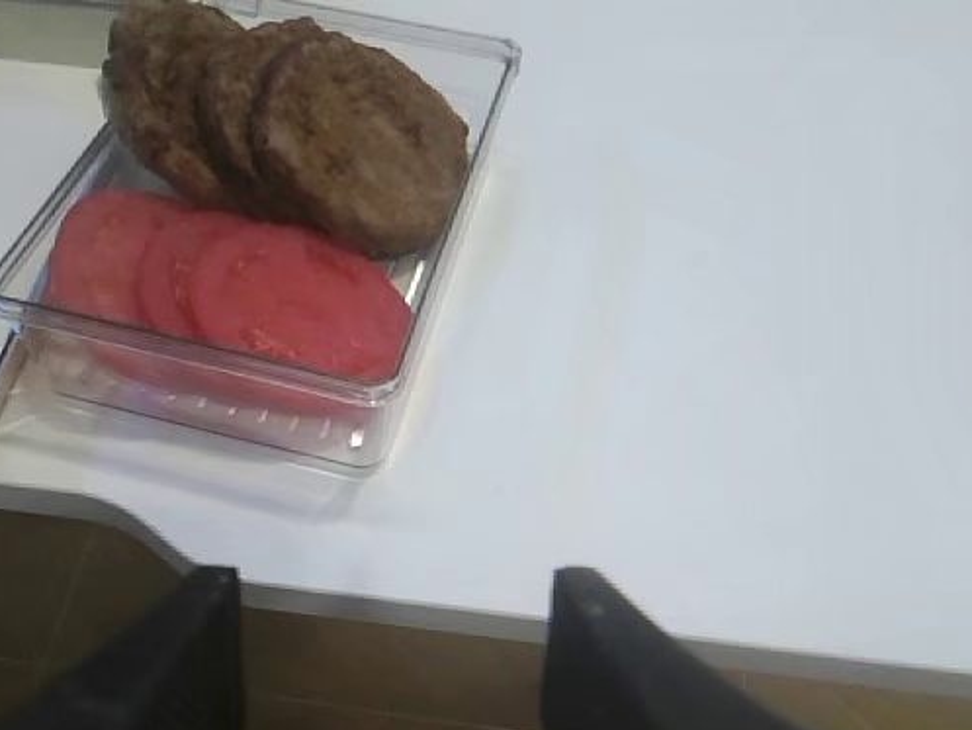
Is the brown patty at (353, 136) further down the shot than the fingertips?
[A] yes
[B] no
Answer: [B]
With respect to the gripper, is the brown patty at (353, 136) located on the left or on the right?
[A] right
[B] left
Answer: [B]
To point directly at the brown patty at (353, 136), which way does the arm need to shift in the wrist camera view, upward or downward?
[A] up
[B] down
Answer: [A]
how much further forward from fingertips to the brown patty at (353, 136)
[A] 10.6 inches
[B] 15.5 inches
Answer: [A]
